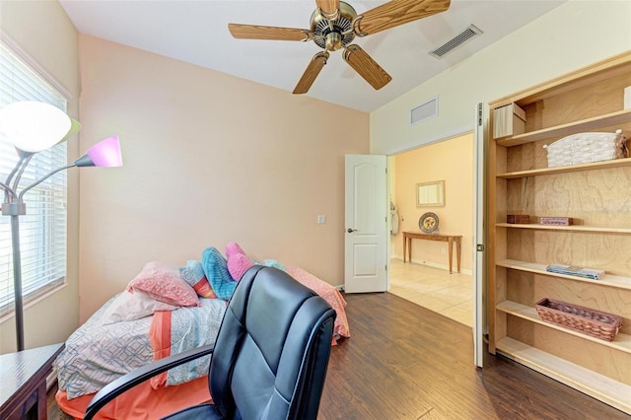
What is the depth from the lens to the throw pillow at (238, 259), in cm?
217.0
